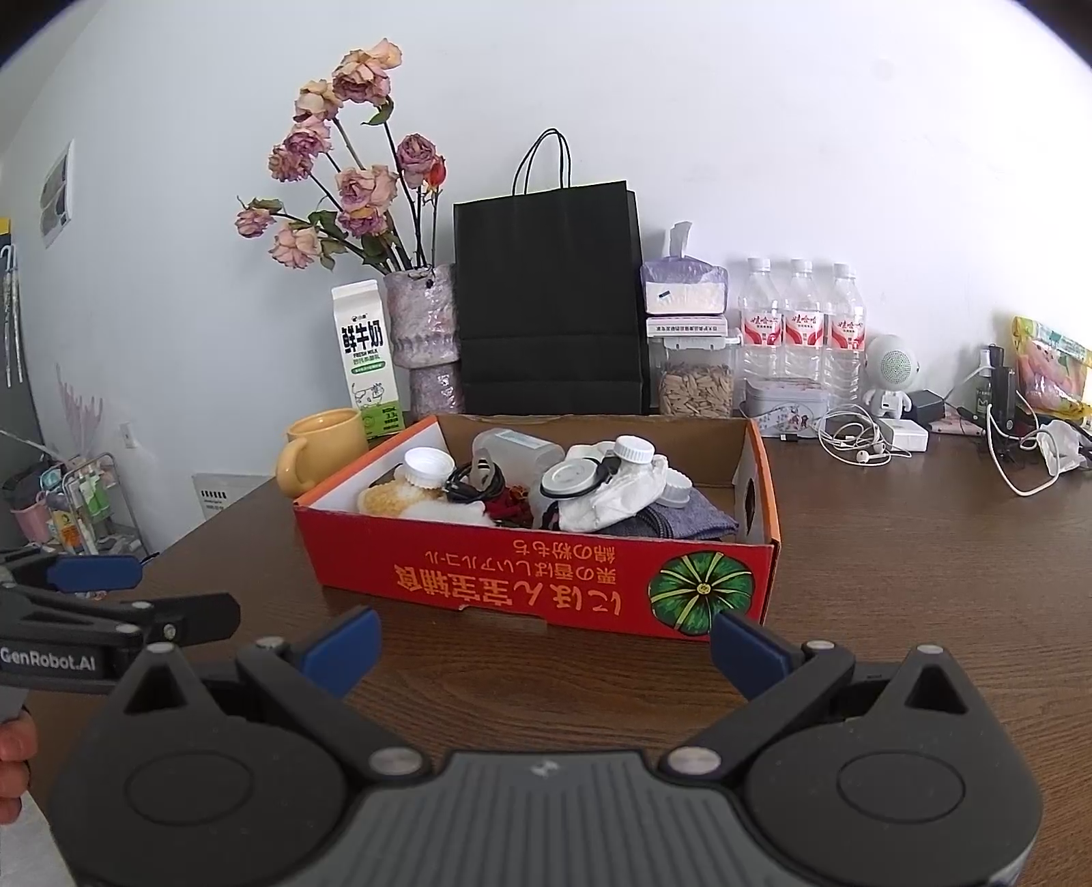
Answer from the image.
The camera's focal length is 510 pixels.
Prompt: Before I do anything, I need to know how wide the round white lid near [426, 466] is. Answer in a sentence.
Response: The width across the round white lid near [426, 466] works out to 0.038m.

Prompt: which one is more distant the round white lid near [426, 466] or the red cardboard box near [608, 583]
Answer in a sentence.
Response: Comparing the red cardboard box near [608, 583] and the round white lid near [426, 466], the more distant object is the round white lid.

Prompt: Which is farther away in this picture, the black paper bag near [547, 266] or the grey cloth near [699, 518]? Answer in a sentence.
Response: Checking the black paper bag near [547, 266] against the grey cloth near [699, 518], the farther from the camera turns out to be the black paper bag.

